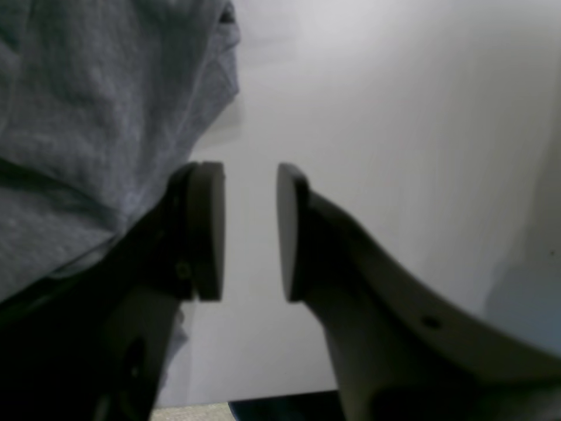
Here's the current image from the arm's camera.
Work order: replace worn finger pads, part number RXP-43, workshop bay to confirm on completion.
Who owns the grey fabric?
The photo can't tell us that.
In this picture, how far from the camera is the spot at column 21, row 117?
The depth is 12.9 cm.
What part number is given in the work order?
RXP-43
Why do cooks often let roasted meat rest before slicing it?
Resting helps the meat hold on to its juices when it is cut.
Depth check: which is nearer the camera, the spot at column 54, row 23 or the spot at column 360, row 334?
The spot at column 360, row 334 is the nearer one.
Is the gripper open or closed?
The gripper is open, with a gap between its two fingers.
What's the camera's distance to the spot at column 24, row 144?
Approximately 12.8 cm.
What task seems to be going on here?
The gripper seems to be getting ready to handle some cloth on a pale surface, though it's hard to be sure.
